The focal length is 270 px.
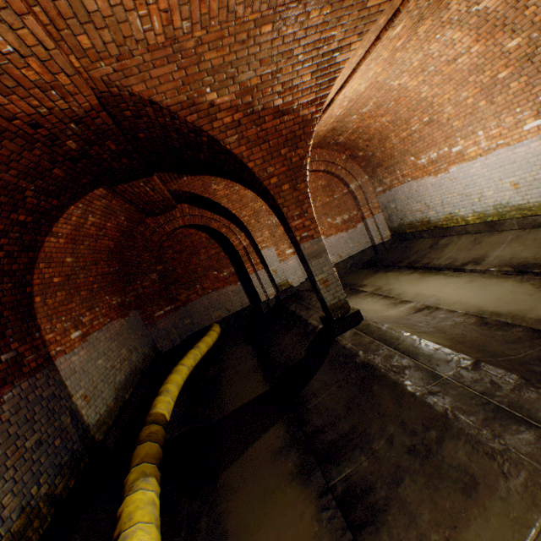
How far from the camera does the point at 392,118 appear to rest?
24.1 ft

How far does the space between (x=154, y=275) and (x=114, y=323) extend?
104 inches

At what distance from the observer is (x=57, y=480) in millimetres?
3537

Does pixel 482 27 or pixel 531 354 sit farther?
pixel 482 27

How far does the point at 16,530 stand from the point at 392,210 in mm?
11209

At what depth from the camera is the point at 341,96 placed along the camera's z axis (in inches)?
230

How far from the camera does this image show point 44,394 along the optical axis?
3.95 m

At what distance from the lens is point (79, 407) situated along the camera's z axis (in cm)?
449

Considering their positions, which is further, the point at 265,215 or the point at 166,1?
the point at 265,215

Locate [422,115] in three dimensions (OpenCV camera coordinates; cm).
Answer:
(380, -389, 678)

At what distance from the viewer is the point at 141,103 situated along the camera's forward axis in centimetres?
322

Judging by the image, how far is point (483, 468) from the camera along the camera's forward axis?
82.3 inches

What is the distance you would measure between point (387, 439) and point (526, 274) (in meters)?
4.51

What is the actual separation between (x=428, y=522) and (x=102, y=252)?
7.78 m

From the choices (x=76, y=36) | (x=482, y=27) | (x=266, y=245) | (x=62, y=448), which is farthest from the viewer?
(x=266, y=245)

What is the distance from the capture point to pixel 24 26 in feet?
6.22

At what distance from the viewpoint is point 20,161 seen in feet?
10.7

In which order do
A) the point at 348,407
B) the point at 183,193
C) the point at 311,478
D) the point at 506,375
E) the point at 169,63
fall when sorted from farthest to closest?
1. the point at 183,193
2. the point at 348,407
3. the point at 311,478
4. the point at 169,63
5. the point at 506,375

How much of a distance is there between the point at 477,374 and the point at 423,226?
7.16 m

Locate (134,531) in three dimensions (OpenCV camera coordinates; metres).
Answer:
(-1.28, 2.45, 2.54)

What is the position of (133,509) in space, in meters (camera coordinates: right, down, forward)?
(-1.42, 2.48, 2.81)

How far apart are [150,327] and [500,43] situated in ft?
35.4

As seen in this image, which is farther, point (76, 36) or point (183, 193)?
point (183, 193)
